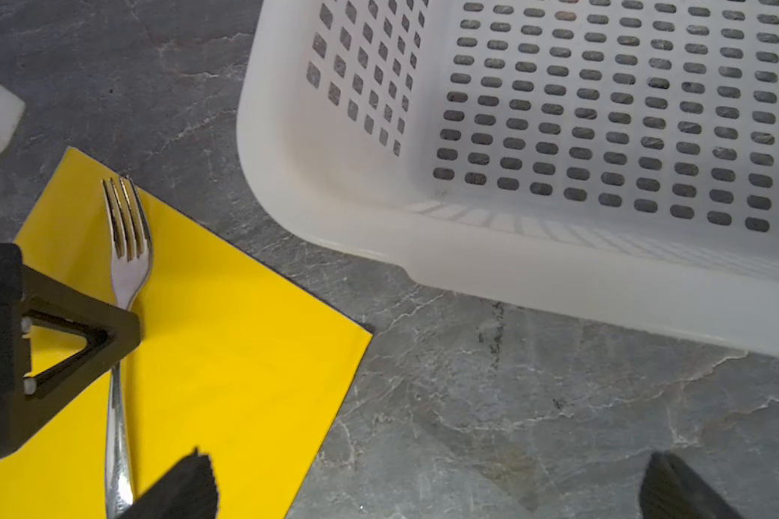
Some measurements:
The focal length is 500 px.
To find the yellow paper napkin at <242, 366> in a copy of this photo rotated 180 degrees, should you look on the left or right?
Right.

If someone accidentally deleted half the image and the silver fork at <123, 204> survived, which half went, left or right?
Right.

In an image editor, if I drag the silver fork at <123, 204> horizontally until it overlaps the gripper, which direction, left or right, do I drag?
Right.

Relative to the yellow paper napkin at <242, 366>, is the camera's pointing error a leftward one?
No.

